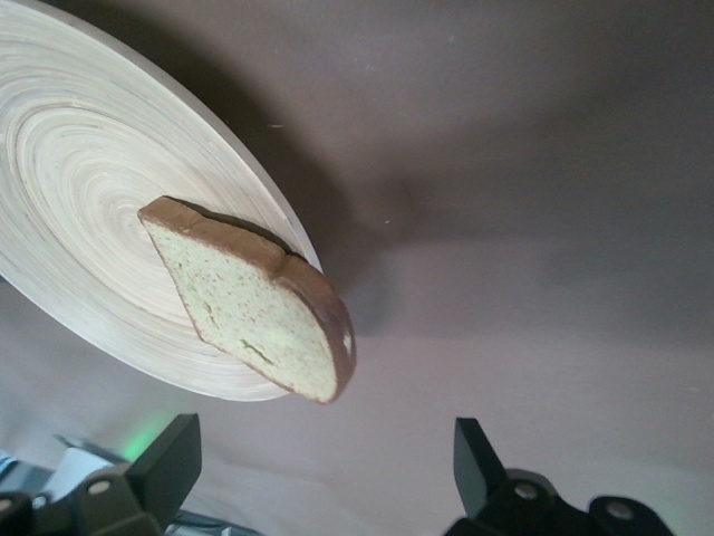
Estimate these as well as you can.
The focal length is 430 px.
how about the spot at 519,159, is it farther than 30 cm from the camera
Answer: No.
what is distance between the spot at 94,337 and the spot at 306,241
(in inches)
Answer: 10.8 in.
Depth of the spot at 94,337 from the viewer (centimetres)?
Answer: 37.6 cm.
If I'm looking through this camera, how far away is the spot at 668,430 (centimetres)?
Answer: 27.4 cm.
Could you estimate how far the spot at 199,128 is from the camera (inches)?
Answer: 7.6 in.
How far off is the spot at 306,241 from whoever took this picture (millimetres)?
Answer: 214 mm.
